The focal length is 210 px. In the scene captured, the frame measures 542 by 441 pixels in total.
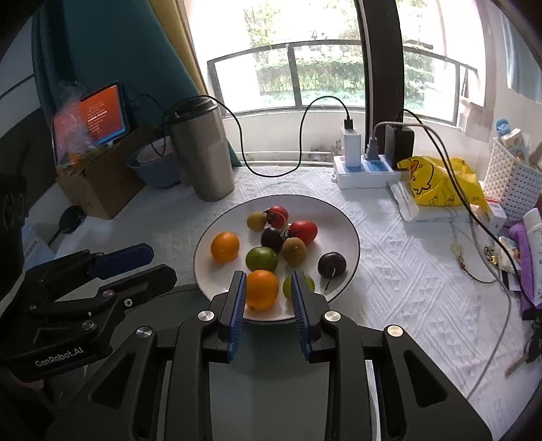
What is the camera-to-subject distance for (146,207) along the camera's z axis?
37.9cm

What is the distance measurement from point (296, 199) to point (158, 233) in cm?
22.7

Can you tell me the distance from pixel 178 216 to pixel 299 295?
295mm

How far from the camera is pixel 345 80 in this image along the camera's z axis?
54.59 inches

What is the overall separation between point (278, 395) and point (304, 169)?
355 mm

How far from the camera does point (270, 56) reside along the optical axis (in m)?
1.369

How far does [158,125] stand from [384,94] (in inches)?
21.36

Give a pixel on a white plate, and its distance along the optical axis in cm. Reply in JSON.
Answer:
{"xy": [346, 224], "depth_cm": 22.2}

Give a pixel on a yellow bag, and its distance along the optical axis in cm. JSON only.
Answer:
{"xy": [437, 183], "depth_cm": 19.7}

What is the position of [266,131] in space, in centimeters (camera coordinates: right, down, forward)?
(-1.2, -83.5, 181.0)

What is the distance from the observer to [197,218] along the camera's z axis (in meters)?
0.323

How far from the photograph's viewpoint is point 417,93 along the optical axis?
4.129ft

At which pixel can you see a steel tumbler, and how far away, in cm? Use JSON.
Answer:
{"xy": [203, 153], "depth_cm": 29.1}

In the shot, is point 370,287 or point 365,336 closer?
point 365,336

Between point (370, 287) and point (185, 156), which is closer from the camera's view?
point (370, 287)

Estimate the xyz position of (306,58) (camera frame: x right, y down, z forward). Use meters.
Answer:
(0.315, -1.348, 1.322)

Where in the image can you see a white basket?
(512, 183)

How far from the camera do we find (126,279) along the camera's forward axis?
10.3cm

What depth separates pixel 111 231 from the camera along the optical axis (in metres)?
0.336

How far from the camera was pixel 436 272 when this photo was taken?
0.566 feet

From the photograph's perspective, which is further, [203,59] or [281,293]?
[203,59]
